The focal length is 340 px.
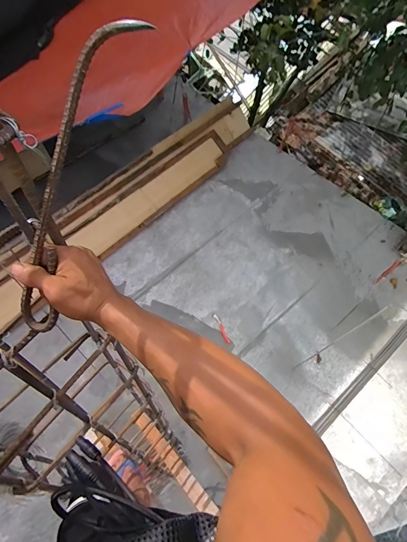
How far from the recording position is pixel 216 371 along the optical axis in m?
0.30

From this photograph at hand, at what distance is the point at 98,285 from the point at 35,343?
153.3 centimetres

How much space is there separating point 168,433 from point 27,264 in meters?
1.20

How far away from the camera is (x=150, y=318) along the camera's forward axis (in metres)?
0.36

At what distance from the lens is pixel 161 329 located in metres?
0.34

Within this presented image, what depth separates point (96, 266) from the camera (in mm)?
384

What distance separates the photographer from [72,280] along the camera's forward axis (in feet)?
1.17

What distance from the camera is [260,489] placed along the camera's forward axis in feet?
0.67

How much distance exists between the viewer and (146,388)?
887 mm

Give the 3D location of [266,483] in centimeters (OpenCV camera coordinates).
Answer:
(3.7, 12.6, 20.6)

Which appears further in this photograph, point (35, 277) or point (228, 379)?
point (35, 277)

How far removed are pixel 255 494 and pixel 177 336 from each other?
159 millimetres

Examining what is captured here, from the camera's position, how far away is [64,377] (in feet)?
6.67

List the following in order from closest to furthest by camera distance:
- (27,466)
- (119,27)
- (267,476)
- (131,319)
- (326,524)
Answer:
(326,524) → (267,476) → (119,27) → (131,319) → (27,466)

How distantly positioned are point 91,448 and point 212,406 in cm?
14.2

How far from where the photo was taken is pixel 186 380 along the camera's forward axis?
307mm

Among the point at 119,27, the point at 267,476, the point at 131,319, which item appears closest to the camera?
the point at 267,476

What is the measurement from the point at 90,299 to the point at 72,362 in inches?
73.17

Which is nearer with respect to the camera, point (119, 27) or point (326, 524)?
point (326, 524)

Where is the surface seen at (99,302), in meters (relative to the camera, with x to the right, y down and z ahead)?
(-0.111, 0.034, 0.367)

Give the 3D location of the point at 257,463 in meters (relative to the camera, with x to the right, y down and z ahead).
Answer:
(0.035, 0.125, 0.224)

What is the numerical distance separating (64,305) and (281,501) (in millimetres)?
266
